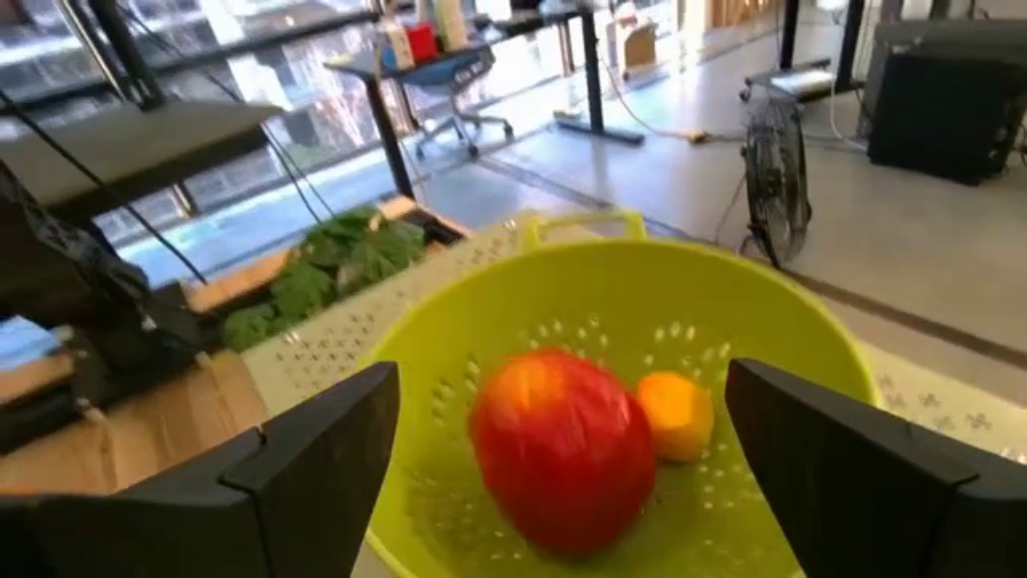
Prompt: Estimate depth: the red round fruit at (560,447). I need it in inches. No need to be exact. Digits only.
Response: 6

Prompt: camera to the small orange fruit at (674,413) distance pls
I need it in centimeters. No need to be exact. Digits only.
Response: 18

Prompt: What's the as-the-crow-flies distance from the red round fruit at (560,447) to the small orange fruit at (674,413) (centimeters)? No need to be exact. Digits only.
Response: 5

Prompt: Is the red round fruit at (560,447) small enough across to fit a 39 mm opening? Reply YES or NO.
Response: NO

